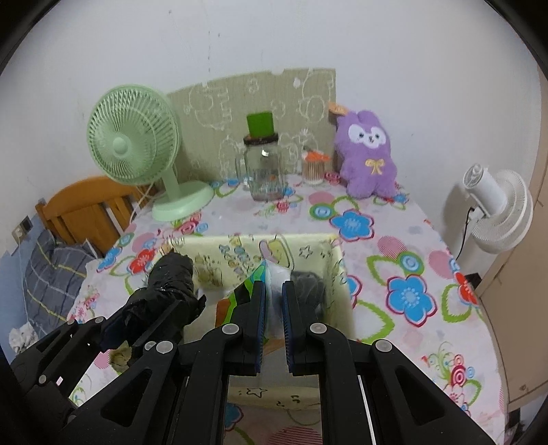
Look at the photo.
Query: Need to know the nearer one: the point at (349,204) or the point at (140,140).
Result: the point at (140,140)
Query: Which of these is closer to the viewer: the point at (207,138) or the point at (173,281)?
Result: the point at (173,281)
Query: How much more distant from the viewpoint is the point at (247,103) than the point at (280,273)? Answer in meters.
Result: 0.313 m
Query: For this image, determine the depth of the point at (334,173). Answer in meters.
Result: 0.530 m
